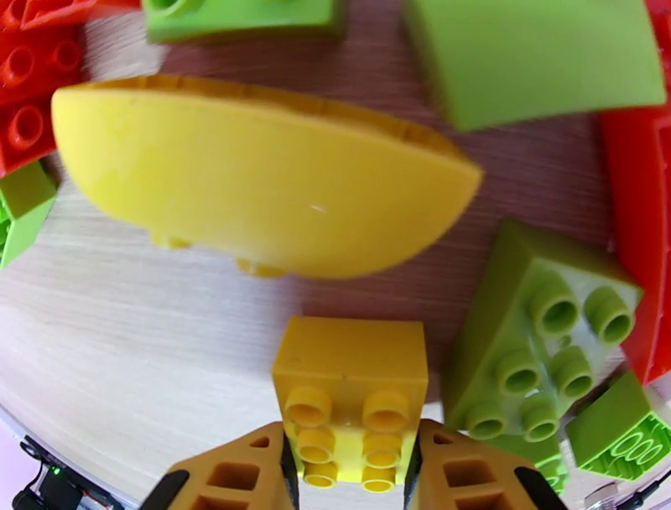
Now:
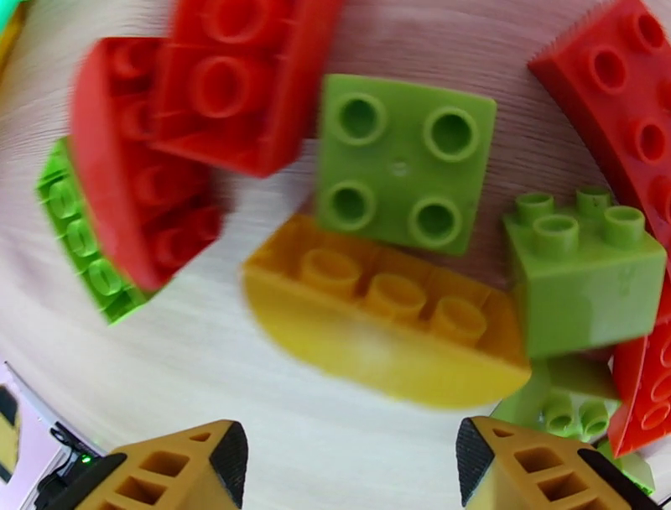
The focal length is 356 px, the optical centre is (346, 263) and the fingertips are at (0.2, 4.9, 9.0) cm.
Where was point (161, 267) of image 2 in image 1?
[10, 151]
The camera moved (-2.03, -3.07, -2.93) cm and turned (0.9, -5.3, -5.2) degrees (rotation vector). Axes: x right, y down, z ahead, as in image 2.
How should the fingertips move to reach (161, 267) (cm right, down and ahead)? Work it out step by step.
Match in image 1: (10, 151)
Lens distortion: too large to triangulate
Depth ≈ 7.7 cm
Right of the camera ≈ -4.5 cm
Down from the camera ≈ 0.1 cm
Offset = (right, down, depth) − fingertips = (-4.5, 0.1, 7.7) − (0.2, 4.9, 9.0) = (-4.7, -4.8, -1.3) cm
Is that point where the fingertips would close? no
